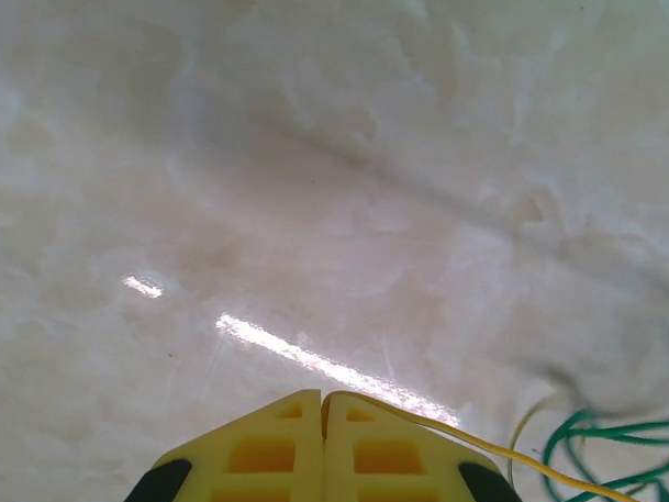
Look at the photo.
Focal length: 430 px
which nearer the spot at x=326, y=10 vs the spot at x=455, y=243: the spot at x=326, y=10
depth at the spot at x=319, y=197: 0.149 m
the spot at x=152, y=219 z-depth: 0.146 m
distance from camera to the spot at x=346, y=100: 0.141 m
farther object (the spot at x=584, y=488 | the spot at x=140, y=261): the spot at x=584, y=488
